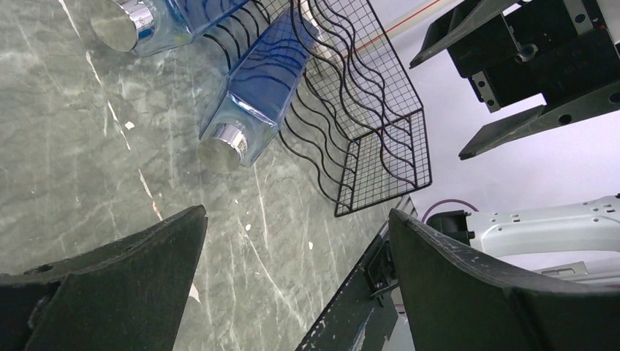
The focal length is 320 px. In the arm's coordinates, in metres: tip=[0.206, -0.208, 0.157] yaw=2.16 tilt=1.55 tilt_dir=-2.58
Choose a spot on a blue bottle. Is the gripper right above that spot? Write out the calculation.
Blue bottle: at (244, 115)
Where the gripper would land: (136, 276)
Gap right in the picture ≈ 0.003 m
Gap up in the picture ≈ 0.112 m
Picture right, in the arm's axes = (cos(yaw), sin(yaw)) = (cos(2.16), sin(2.16)) = (-0.556, 0.831)
Picture up, in the arm's axes = (-sin(yaw), cos(yaw)) = (-0.831, -0.556)
Move = gap right · picture right + gap up · picture up = 0.003 · (-0.556, 0.831) + 0.112 · (-0.831, -0.556) = (-0.095, -0.060) m
Target = tip + move = (0.206, -0.208) + (-0.095, -0.060) = (0.111, -0.268) m
Distance to move = √((-0.095)² + (-0.060)²) = 0.112 m
Lined up (within 0.02 m)? 0.112 ≥ 0.02, so no
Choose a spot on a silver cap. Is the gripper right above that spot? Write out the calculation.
Silver cap: at (121, 18)
Where the gripper would land: (136, 276)
Gap right in the picture ≈ -0.096 m
Gap up in the picture ≈ 0.129 m
Picture right, in the arm's axes = (cos(yaw), sin(yaw)) = (cos(2.16), sin(2.16)) = (-0.556, 0.831)
Picture up, in the arm's axes = (-sin(yaw), cos(yaw)) = (-0.831, -0.556)
Move = gap right · picture right + gap up · picture up = -0.096 · (-0.556, 0.831) + 0.129 · (-0.831, -0.556) = (-0.054, -0.152) m
Target = tip + move = (0.206, -0.208) + (-0.054, -0.152) = (0.152, -0.360) m
Distance to move = √((-0.054)² + (-0.152)²) = 0.161 m
Lined up (within 0.02 m)? 0.161 ≥ 0.02, so no
